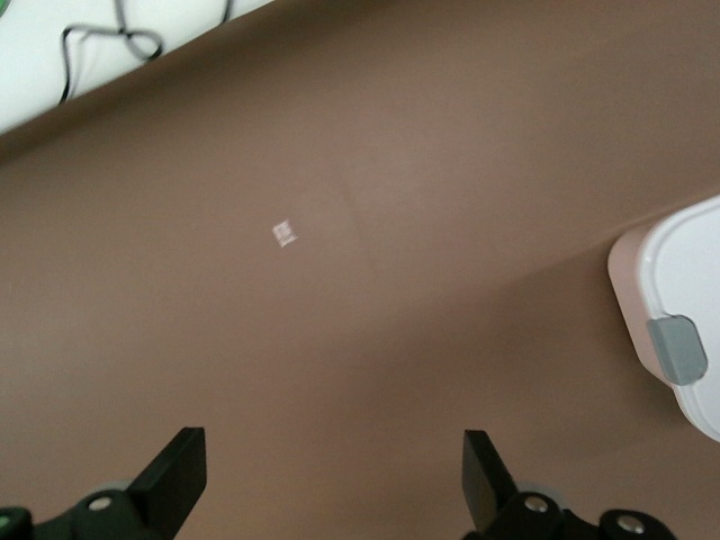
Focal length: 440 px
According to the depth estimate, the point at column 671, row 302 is 39.2 cm from the camera.
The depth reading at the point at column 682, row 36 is 49.6 cm.
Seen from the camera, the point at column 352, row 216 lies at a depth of 55.6 cm.
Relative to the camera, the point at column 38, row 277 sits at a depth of 61.2 cm.
